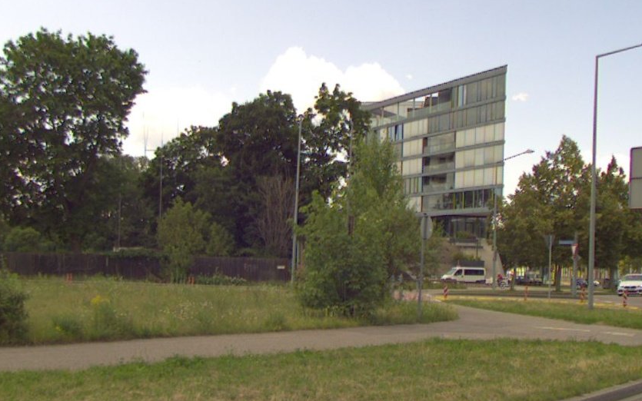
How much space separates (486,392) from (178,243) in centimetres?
4875

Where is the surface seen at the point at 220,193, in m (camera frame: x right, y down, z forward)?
(-8.64, -0.54, 64.63)

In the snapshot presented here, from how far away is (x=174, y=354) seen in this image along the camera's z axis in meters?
10.6

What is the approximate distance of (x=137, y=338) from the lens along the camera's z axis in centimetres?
1343

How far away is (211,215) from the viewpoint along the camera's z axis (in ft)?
193

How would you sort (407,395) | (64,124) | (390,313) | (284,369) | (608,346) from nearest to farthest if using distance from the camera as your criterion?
(407,395) < (284,369) < (608,346) < (390,313) < (64,124)

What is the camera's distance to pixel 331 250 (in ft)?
64.1

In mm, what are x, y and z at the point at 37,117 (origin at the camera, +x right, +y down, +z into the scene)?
(-24344, -6854, 64633)

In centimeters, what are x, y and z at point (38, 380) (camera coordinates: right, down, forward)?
(-340, 207, 877)

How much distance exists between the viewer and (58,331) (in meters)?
12.5

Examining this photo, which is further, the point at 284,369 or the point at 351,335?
the point at 351,335

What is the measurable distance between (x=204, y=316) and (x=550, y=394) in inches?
317

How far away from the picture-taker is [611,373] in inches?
425

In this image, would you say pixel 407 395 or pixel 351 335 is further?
pixel 351 335

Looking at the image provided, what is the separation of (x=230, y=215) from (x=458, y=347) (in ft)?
155

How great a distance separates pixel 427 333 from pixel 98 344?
752 centimetres

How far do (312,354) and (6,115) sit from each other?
197ft

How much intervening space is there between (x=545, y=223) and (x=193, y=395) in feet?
188

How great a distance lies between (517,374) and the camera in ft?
34.8

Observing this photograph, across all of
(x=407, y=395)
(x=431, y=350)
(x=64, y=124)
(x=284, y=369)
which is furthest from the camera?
(x=64, y=124)

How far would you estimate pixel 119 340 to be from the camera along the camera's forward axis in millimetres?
13092

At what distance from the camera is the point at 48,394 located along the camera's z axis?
26.0 ft

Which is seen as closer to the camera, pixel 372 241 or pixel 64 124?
pixel 372 241
